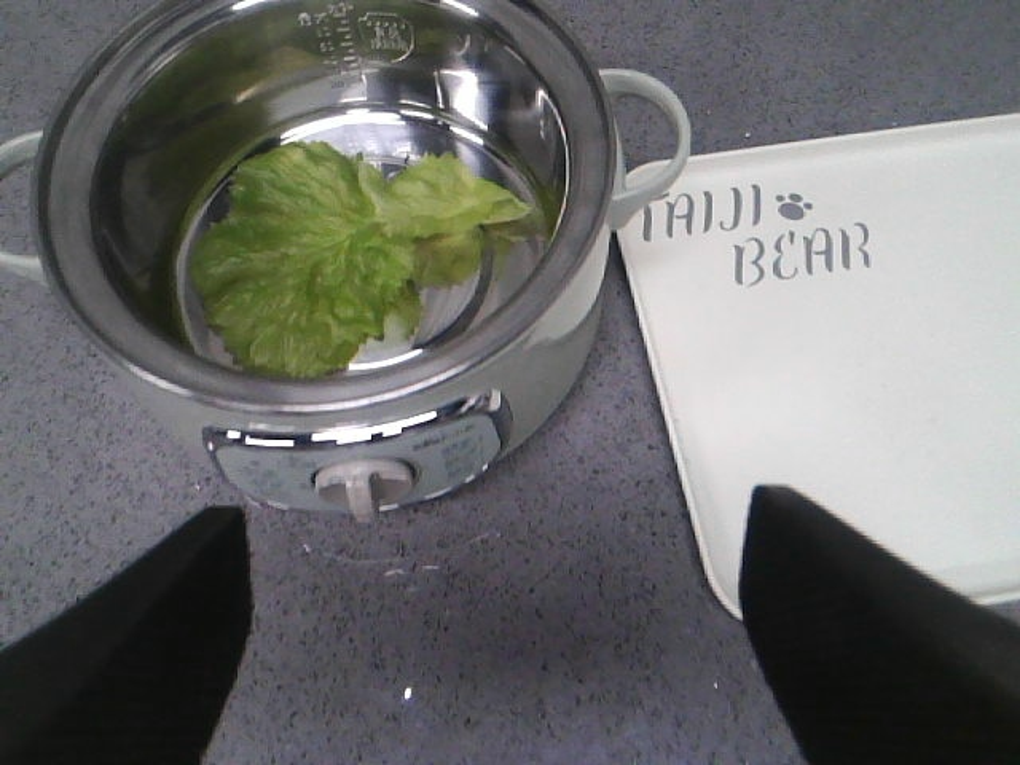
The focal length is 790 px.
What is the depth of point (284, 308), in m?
0.368
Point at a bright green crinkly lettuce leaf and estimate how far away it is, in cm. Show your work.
Pixel: (324, 251)
Endpoints: (228, 347), (408, 167)
Size in pixels = √((408 − 228)² + (347 − 167)²) = 255 px
Physical size ≈ 12.8 cm
Distance = focal length × physical size ÷ size in pixels = 790 × 12.8 ÷ 255 = 39.7 cm
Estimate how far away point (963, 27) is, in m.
0.534
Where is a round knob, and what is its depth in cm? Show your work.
Pixel: (359, 485)
Endpoints: (317, 490), (408, 490)
Size in pixels = 408 − 317 = 91 px
Physical size ≈ 3.6 cm
Distance = focal length × physical size ÷ size in pixels = 790 × 3.6 ÷ 91 = 31.3 cm
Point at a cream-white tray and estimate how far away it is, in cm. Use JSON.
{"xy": [826, 286], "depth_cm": 44.1}
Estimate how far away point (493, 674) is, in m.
0.360
